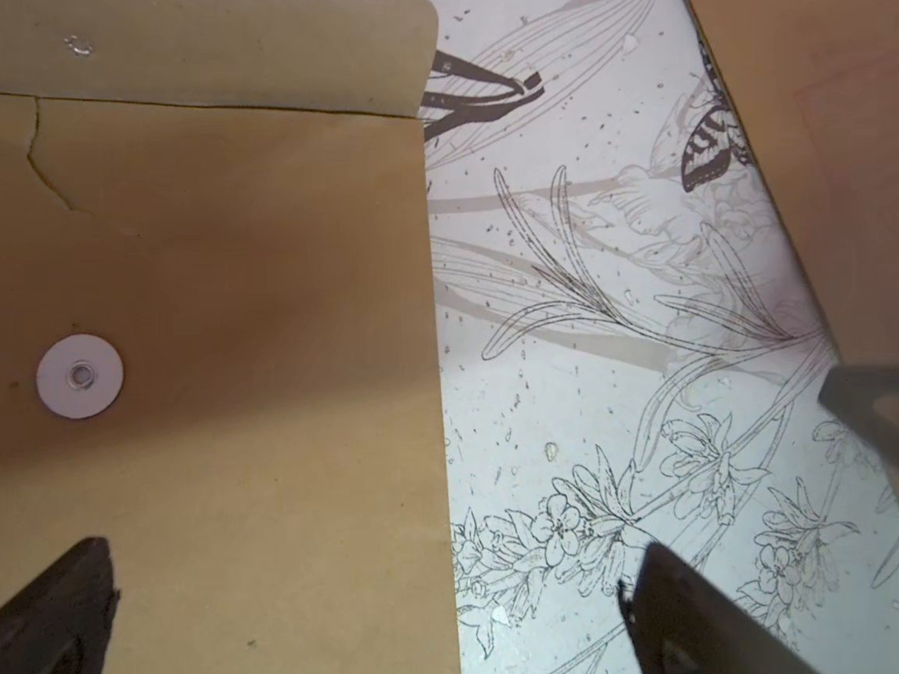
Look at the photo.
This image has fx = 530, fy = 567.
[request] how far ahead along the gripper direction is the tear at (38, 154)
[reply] 110 mm.
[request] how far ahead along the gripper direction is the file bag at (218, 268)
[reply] 102 mm.
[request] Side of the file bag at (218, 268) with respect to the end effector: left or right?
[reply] Left.
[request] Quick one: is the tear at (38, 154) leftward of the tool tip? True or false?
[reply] True.
